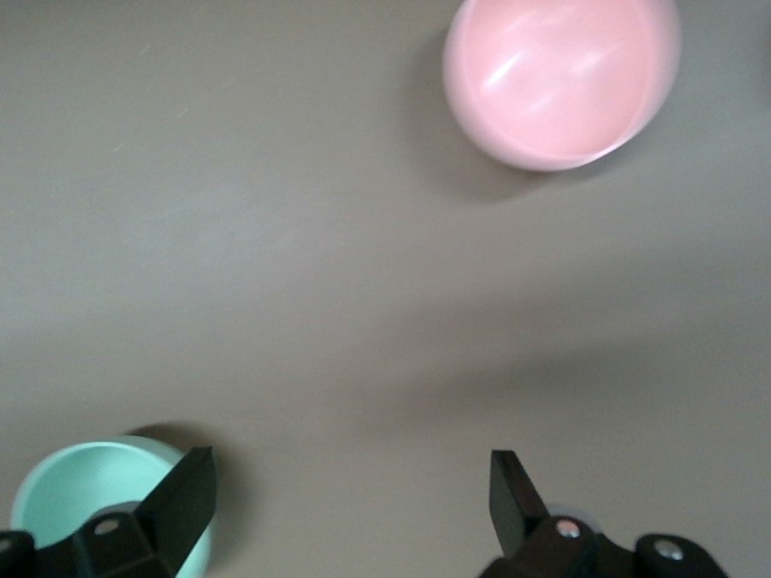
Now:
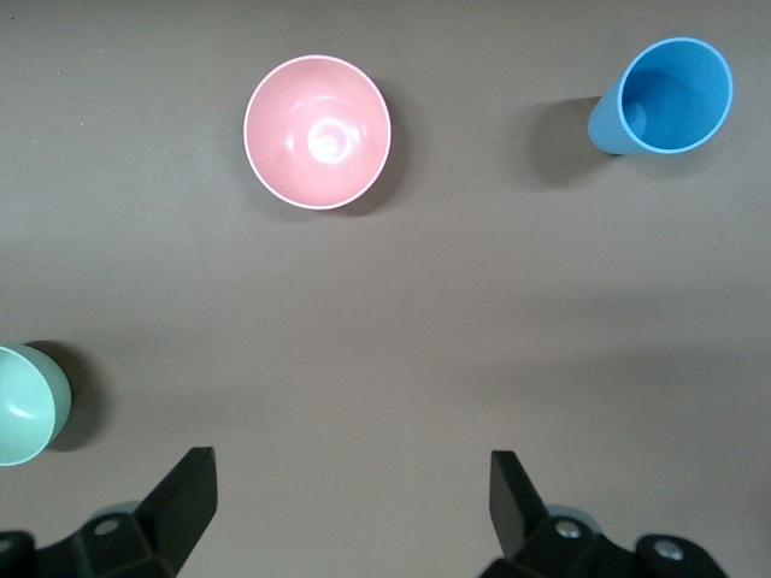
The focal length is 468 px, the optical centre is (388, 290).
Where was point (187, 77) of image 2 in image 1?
[326, 27]
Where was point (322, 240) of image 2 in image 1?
[540, 218]
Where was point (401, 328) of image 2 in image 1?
[663, 321]
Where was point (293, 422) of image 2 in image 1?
hidden
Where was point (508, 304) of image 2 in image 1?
out of view
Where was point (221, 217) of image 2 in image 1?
[393, 209]
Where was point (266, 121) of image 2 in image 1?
[470, 55]
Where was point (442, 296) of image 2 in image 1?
[713, 269]
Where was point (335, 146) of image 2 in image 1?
[547, 87]
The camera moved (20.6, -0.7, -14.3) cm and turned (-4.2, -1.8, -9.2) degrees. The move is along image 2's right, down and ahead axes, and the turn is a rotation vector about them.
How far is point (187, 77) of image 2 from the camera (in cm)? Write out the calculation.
Same point in image 1: (326, 27)
Lens distortion: small
Without the rotation = (326, 27) rotated by (4.2, 1.8, 9.2) degrees = (386, -25)
Parallax in x = 386 − 187 = 199 px
Pixels from centre = 386 − 388 = -2 px
Depth = (focal length × move right − pixels from centre × move ahead) / parallax = (468 × 20.6 − (-2) × (-14.3)) / 199 = (9640.8 − 28.6) / 199 = 9612.2 / 199 = 48.3 cm
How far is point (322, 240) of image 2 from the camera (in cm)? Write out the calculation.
Same point in image 1: (540, 218)
Lens distortion: small
Without the rotation = (540, 218) rotated by (4.2, 1.8, 9.2) degrees = (571, 209)
Parallax in x = 571 − 322 = 249 px
Pixels from centre = 571 − 388 = 183 px
Depth = (focal length × move right − pixels from centre × move ahead) / parallax = (468 × 20.6 − 183 × (-14.3)) / 249 = (9640.8 − (-2616.9)) / 249 = 12257.7 / 249 = 49.2 cm
